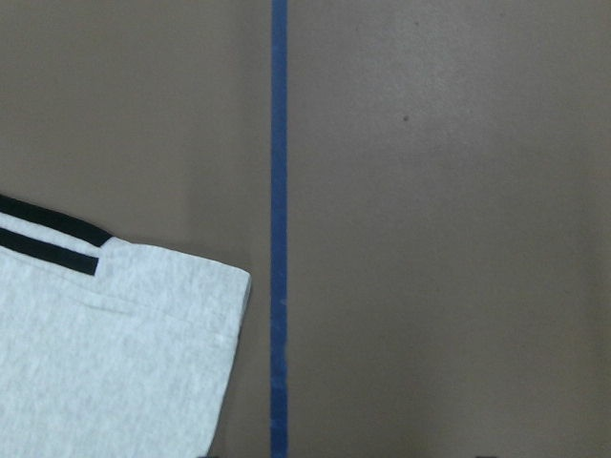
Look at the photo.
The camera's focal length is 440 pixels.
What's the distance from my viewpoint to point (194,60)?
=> 11.4 in.
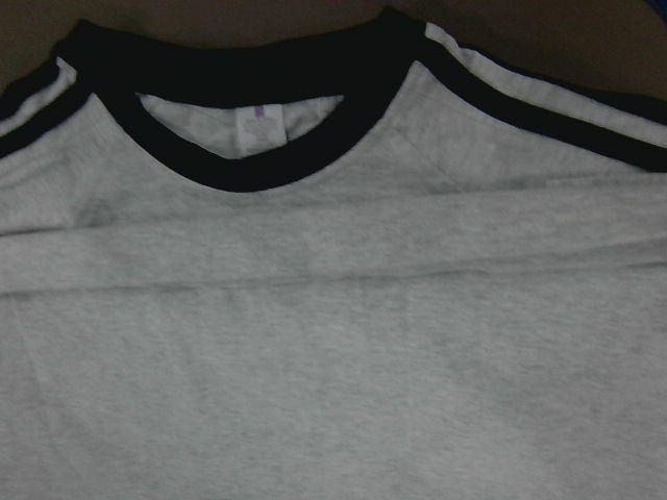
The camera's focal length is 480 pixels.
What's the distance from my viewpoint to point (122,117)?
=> 10.6 in.
